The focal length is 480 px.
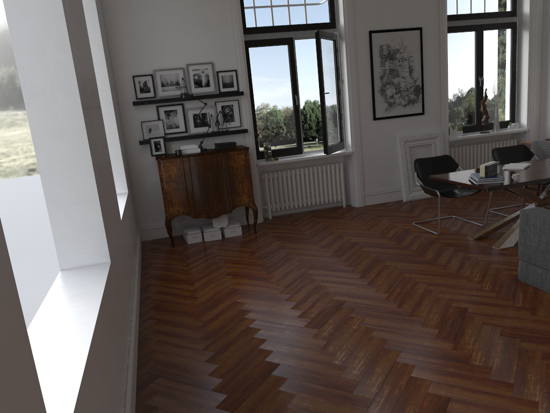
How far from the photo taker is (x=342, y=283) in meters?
4.59

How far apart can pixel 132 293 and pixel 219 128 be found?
3.30 metres

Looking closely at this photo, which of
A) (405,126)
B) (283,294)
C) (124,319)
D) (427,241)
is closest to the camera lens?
(124,319)

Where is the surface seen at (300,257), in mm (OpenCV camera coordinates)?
(294, 465, 5488)

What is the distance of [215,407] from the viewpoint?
2.88m

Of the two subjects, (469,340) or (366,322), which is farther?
(366,322)

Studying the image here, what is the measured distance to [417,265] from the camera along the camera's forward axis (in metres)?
4.87

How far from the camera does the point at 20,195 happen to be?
1597 centimetres

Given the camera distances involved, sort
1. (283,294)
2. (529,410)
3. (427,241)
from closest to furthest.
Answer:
1. (529,410)
2. (283,294)
3. (427,241)

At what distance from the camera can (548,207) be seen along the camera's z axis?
17.8ft

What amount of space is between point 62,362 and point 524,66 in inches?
338

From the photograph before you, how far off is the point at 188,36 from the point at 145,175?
6.56ft

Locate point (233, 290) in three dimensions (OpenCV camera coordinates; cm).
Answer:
(-41, 72, 470)

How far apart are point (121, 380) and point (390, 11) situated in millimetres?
6565

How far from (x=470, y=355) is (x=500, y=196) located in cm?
499

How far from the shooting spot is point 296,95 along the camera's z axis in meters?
7.33

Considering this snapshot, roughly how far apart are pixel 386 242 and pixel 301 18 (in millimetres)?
3702

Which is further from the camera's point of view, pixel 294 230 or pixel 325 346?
pixel 294 230

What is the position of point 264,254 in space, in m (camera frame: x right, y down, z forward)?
(-0.13, 0.45, 5.72)

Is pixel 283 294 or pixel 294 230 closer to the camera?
pixel 283 294

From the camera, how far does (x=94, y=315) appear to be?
2.19 m

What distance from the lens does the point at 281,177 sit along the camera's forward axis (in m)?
7.50

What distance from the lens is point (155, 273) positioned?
542cm
